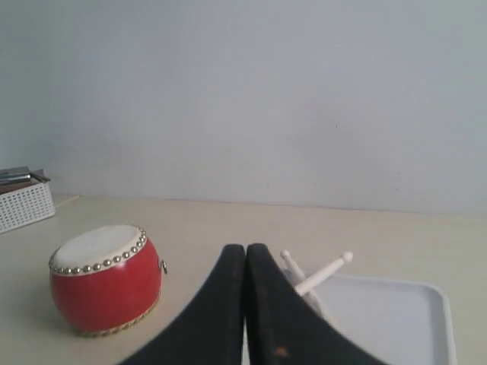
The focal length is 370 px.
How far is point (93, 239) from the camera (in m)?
0.497
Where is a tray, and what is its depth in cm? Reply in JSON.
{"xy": [396, 320], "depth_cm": 42.2}
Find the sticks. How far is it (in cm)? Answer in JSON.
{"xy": [323, 271], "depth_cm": 48.2}
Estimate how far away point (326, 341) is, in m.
0.067
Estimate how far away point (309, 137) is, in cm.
68.3
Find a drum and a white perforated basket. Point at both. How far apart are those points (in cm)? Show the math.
Drum: pixel (105, 282), depth ≈ 44.0 cm
White perforated basket: pixel (23, 206), depth ≈ 89.5 cm
Offset across the image ≈ 36.1 cm
Depth offset = 89.5 - 44.0 = 45.5 cm
Distance = √(offset across the image² + depth offset²) = √(36.1² + 45.5²) = 58.1 cm
